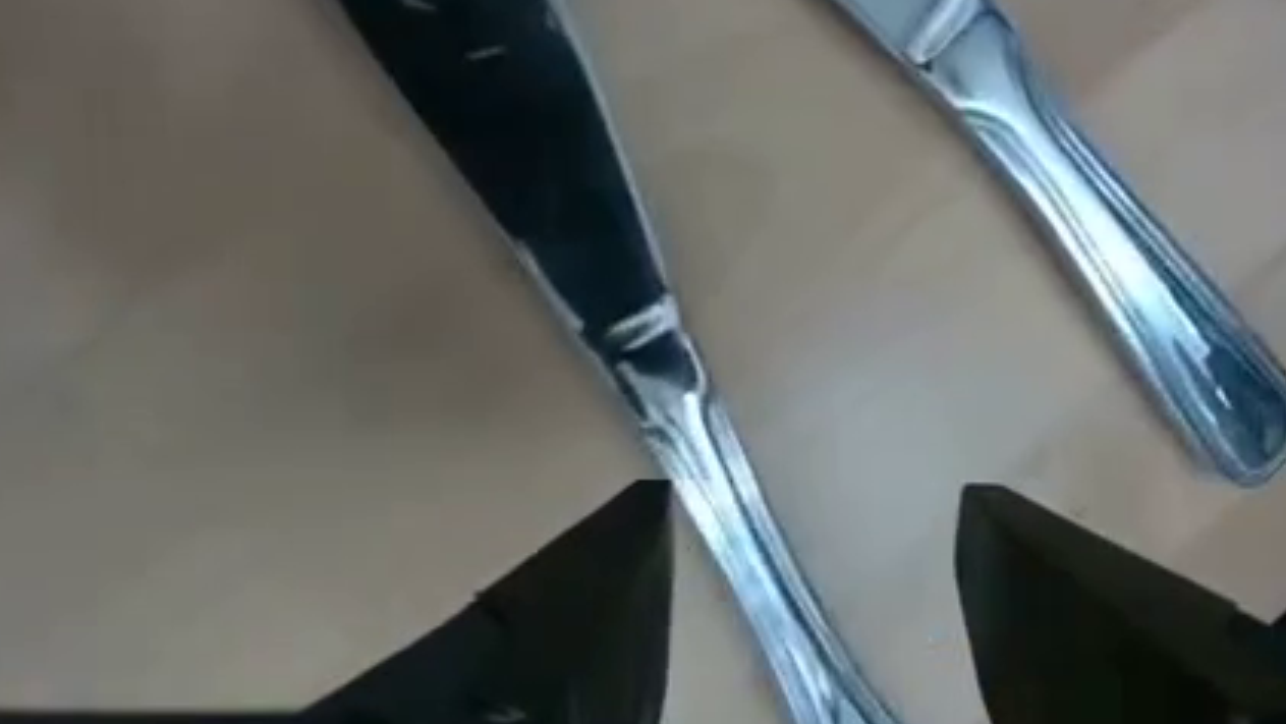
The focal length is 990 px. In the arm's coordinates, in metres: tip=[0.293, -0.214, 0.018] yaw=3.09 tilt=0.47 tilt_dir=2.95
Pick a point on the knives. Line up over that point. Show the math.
Knives: at (533, 132)
Going straight down, the gripper lands at: (688, 436)
Error right in the picture ≈ -0.019 m
Error up in the picture ≈ 0.041 m
Picture right, in the arm's axes = (cos(yaw), sin(yaw)) = (cos(3.09), sin(3.09)) = (-0.999, 0.052)
Picture up, in the arm's axes = (-sin(yaw), cos(yaw)) = (-0.052, -0.999)
Move = error right × picture right + error up × picture up = -0.019 × (-0.999, 0.052) + 0.041 × (-0.052, -0.999) = (0.017, -0.042) m
Goal = tip + move = (0.293, -0.214) + (0.017, -0.042) = (0.310, -0.256) m
Distance to move = √(0.017² + (-0.042)²) = 0.045 m
Already lined up (within 0.02 m)? 0.045 ≥ 0.02, so no
